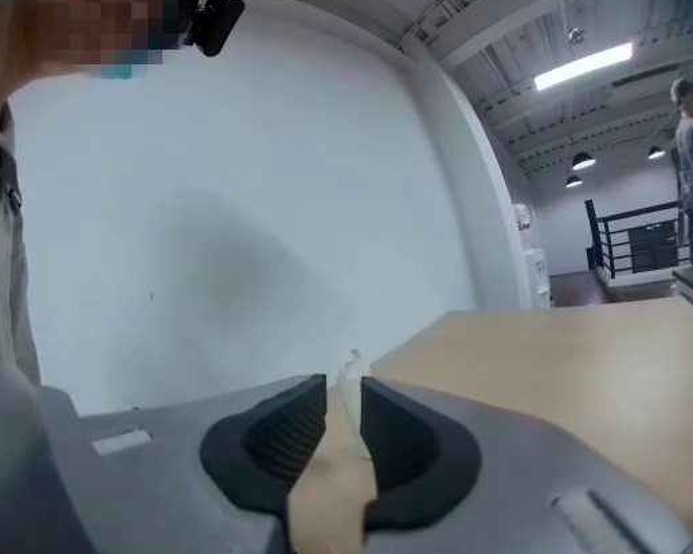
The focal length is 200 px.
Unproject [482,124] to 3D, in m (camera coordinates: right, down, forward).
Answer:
(1.979, -2.223, 2.216)

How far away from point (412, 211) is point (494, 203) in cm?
63.2

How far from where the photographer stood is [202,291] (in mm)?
420

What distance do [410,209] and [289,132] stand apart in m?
0.594

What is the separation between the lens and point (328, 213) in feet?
2.094

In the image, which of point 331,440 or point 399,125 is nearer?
point 331,440

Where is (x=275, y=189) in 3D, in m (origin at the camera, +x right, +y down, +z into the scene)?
(-0.205, -0.256, 0.549)

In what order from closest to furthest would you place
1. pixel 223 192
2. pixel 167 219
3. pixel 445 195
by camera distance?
pixel 167 219 < pixel 223 192 < pixel 445 195

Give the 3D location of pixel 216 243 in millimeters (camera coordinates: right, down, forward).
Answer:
(-321, -84, 450)

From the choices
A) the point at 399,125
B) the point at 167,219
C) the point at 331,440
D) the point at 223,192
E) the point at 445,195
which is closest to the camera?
the point at 331,440

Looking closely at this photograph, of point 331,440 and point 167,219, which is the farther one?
point 167,219

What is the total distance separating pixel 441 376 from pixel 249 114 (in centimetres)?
95.8

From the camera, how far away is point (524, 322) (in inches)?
22.58

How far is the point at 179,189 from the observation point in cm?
40.4

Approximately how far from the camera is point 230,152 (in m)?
0.481

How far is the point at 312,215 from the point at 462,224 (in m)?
1.030

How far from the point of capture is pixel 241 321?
0.462 meters

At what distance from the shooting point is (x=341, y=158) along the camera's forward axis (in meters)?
0.699

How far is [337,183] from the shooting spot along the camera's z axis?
674mm

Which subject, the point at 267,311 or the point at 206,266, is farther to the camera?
the point at 267,311

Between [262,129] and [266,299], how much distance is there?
21.14 inches

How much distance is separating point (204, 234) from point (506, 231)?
1467 mm

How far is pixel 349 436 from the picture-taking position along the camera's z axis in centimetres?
34.0
